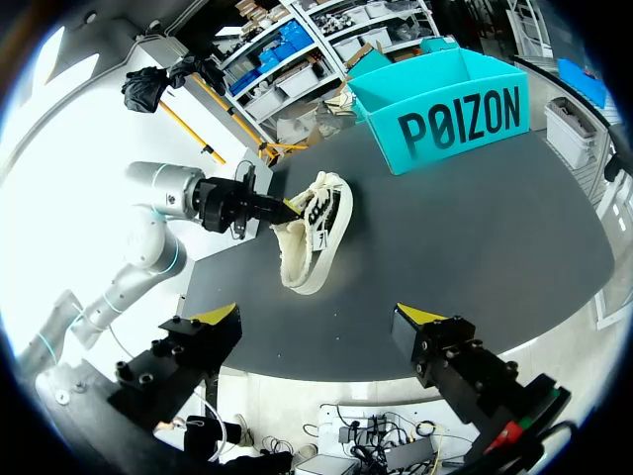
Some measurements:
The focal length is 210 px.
Measured from the camera, the table at (475, 247) is 0.250 metres away.
The distance from the table at (475, 247) to the shoebox at (451, 113) is 0.242 metres.
The estimated depth of the shoebox at (451, 113) from the camera is 0.272 metres.
In this photo, of the point at (256, 81) and the point at (443, 255), the one closer to the camera is the point at (443, 255).
In this image, the depth of the point at (170, 101) is roughly 1.418 metres.
When the point at (284, 318) and the point at (260, 273) are compared by camera distance, the farther is the point at (260, 273).
The distance between the lens and the point at (472, 240) is 0.258 metres.
The scene depth at the point at (393, 99) is 0.491 metres.
